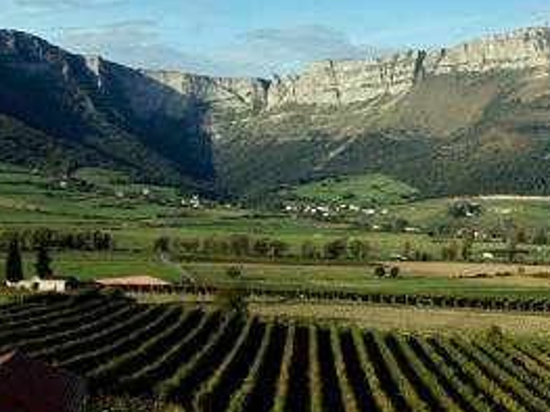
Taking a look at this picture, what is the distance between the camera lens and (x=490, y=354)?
74.5 metres

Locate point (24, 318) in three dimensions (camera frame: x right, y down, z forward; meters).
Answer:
(-14.21, 6.49, 76.89)

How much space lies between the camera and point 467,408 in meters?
53.3

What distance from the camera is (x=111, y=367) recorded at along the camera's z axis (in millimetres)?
56896

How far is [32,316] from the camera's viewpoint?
78053mm

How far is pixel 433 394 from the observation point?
5601 cm

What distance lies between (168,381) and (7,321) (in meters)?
23.6

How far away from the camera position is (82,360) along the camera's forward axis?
5893 centimetres

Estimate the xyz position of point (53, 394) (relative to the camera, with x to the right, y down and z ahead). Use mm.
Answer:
(-6220, 5349, 37955)

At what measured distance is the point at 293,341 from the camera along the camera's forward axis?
250 ft

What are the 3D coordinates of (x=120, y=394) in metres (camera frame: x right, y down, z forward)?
(-5.84, 7.20, 50.82)

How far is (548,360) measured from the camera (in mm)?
71315

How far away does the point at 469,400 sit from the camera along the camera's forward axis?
179 feet
